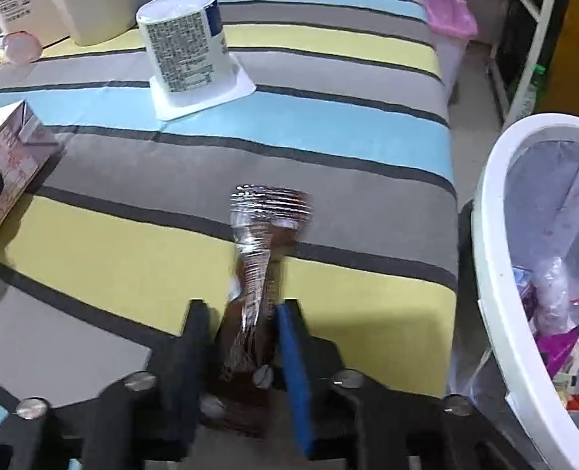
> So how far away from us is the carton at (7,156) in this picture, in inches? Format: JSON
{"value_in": 5.7}
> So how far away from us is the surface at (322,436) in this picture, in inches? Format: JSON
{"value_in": 2.6}
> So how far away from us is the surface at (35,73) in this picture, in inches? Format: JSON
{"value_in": 10.1}
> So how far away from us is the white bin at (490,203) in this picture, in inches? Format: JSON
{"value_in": 5.9}
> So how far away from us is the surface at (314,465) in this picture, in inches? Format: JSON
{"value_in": 4.0}
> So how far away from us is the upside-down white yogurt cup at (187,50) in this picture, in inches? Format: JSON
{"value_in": 6.8}
